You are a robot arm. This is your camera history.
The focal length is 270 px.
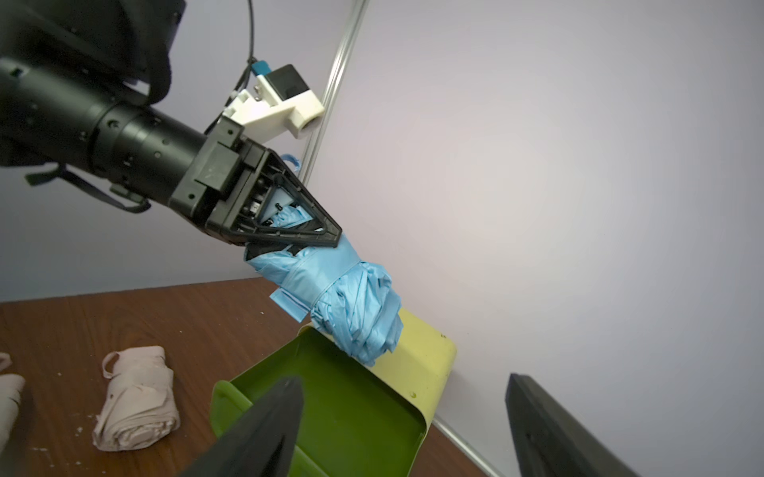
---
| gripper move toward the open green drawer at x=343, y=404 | Left: 0.063 m, down: 0.256 m, forward: 0.164 m. |
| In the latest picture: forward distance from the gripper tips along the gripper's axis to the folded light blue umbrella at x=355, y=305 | 0.108 m. |
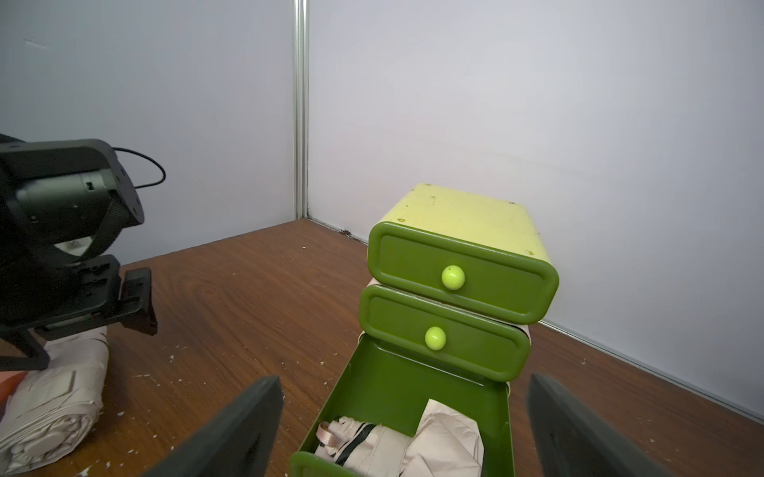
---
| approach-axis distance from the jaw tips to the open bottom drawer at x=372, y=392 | 0.177 m. |
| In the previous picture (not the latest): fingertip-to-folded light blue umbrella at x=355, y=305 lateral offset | Left: 0.028 m. |
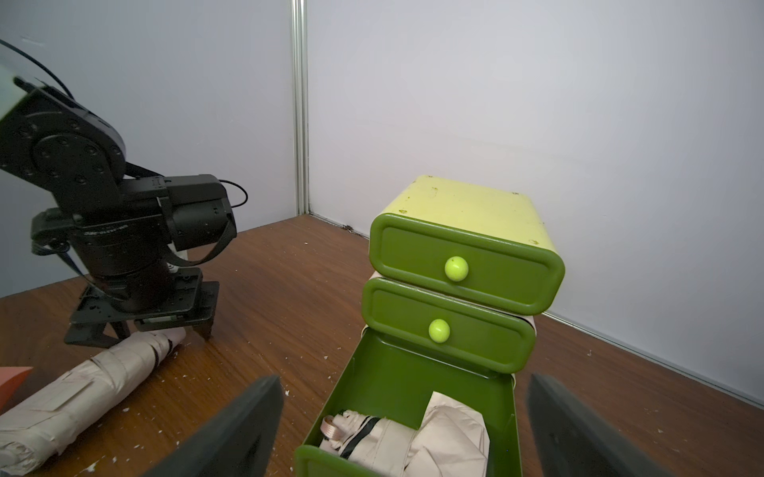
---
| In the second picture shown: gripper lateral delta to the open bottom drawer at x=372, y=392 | Left: 0.022 m. |
